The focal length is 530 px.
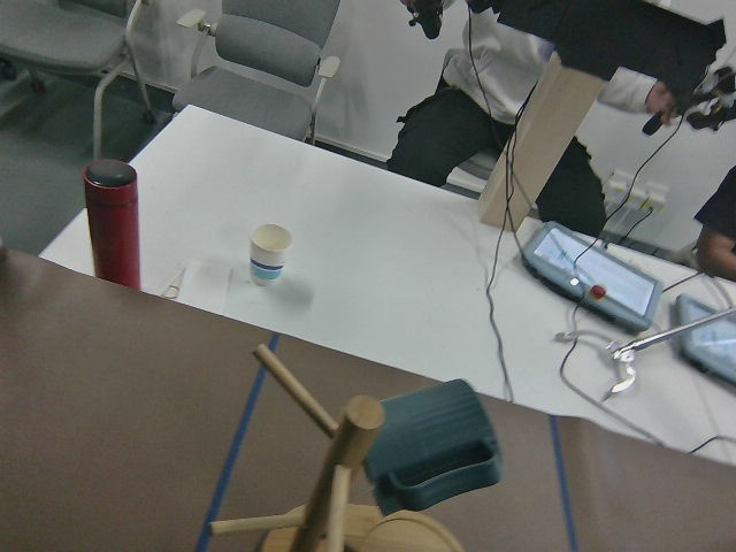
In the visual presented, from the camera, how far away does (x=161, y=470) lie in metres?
0.556

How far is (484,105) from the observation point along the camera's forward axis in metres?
1.514

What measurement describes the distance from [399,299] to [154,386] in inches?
19.65

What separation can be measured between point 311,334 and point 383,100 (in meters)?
1.888

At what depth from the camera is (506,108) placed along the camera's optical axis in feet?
4.945

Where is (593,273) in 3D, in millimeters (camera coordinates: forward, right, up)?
(1202, 506, 14)

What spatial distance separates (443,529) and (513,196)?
823 millimetres

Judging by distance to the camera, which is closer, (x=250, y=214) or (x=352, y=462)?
(x=352, y=462)

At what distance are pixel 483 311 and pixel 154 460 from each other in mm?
674

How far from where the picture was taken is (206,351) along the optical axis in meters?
0.676

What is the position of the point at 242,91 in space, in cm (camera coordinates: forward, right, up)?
(201.5, -47.6, 70.7)

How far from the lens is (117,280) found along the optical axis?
0.768 metres

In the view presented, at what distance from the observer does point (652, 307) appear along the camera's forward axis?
116.4cm

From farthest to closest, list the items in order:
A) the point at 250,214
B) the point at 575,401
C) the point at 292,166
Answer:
the point at 292,166, the point at 250,214, the point at 575,401

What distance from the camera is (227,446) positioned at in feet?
1.945

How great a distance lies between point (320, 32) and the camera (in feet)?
6.651

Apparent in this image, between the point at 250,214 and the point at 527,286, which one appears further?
the point at 527,286

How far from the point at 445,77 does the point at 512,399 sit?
1071 mm

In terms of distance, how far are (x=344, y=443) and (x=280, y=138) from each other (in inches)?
42.43

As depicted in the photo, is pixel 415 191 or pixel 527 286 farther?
pixel 415 191

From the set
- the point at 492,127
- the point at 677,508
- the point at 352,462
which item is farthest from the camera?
the point at 492,127

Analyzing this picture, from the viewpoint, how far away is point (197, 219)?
101.0cm

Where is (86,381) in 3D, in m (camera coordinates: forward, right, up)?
(0.603, -0.318, -0.115)
